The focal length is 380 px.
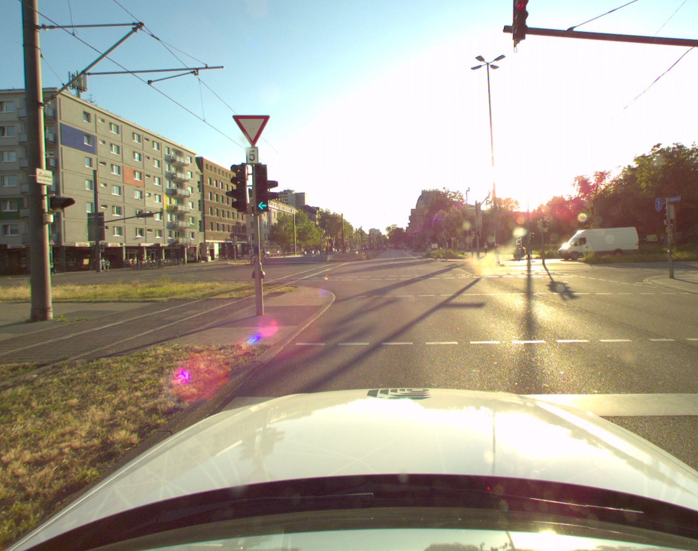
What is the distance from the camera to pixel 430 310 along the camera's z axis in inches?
350

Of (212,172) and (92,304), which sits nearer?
(92,304)

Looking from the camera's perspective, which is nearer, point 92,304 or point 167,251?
point 92,304

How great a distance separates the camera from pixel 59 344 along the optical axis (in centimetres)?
751

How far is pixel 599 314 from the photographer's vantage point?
7.64 meters

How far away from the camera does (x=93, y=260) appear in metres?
52.4

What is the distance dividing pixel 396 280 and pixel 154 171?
58746 mm

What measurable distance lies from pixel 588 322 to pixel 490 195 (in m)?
26.6

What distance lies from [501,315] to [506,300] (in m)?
2.38

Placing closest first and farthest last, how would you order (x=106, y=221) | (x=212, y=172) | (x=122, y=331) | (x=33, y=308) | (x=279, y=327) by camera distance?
1. (x=279, y=327)
2. (x=122, y=331)
3. (x=33, y=308)
4. (x=106, y=221)
5. (x=212, y=172)

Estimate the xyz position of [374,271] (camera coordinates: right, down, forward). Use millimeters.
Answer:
(1755, -255, 23799)

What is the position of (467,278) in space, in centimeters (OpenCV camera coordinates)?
(569, 11, 1732)

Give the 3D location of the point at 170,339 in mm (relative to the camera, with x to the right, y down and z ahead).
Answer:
(-3059, 1081, 7136)

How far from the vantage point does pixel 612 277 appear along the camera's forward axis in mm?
16014

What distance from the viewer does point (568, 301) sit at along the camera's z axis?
9389mm

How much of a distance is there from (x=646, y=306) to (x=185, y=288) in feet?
48.6

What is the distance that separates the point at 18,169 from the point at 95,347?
53.7m

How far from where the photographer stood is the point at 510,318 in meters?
7.68

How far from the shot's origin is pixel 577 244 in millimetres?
31692

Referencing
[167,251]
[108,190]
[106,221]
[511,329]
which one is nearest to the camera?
[511,329]

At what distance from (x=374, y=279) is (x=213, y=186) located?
72.0 metres

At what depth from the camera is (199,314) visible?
10187mm

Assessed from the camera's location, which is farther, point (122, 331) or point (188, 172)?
point (188, 172)
